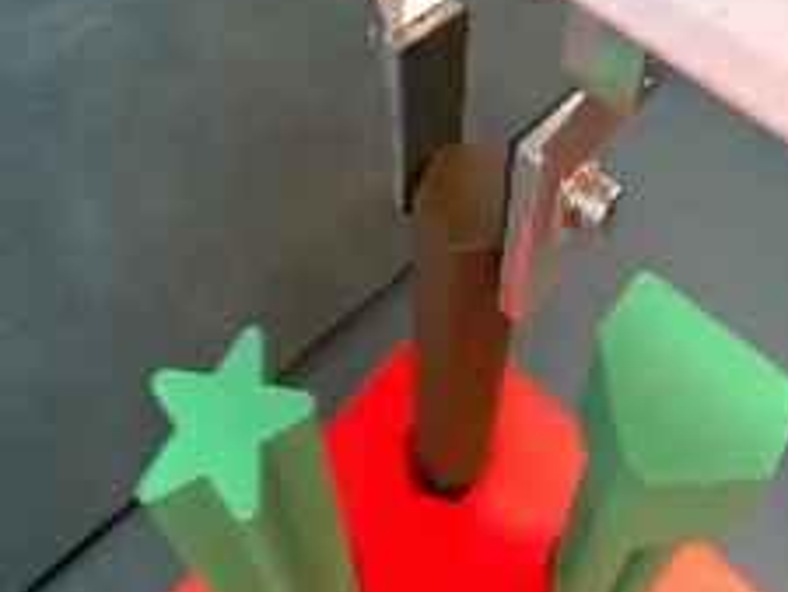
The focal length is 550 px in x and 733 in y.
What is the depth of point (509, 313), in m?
0.137
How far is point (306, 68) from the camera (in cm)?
29.3
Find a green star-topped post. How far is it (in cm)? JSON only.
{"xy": [239, 488], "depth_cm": 10.5}
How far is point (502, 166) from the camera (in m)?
0.158
